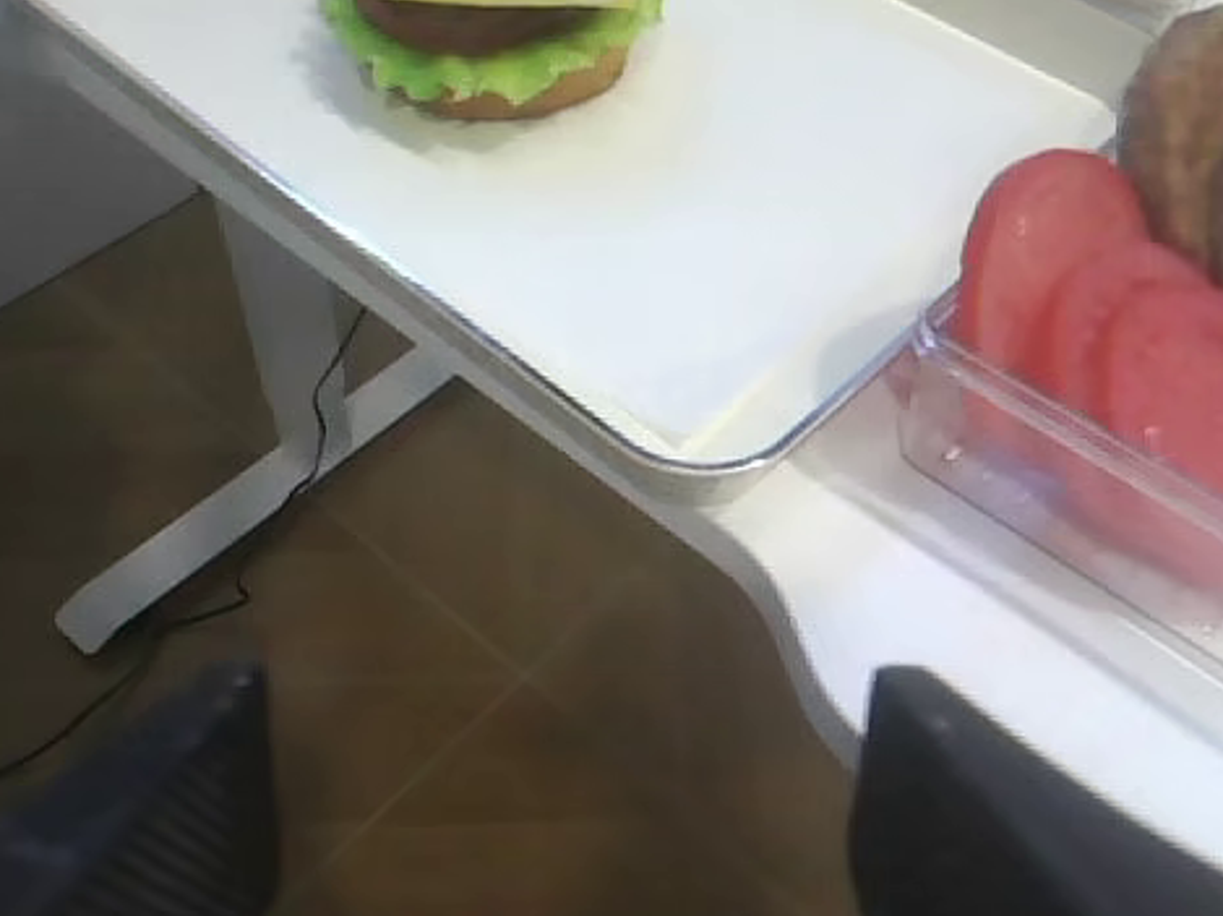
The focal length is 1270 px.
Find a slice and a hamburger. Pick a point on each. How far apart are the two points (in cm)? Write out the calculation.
Slice: pixel (1206, 390), depth ≈ 32.0 cm
Hamburger: pixel (475, 63), depth ≈ 40.7 cm
Difference in the image plane ≈ 21.9 cm
Depth difference = 40.7 − 32.0 = 8.7 cm
Distance = √(difference in the image plane² + depth difference²) = √(21.9² + 8.7²) = 23.6 cm
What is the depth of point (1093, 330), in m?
0.31
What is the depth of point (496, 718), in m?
1.16
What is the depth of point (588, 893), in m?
1.07
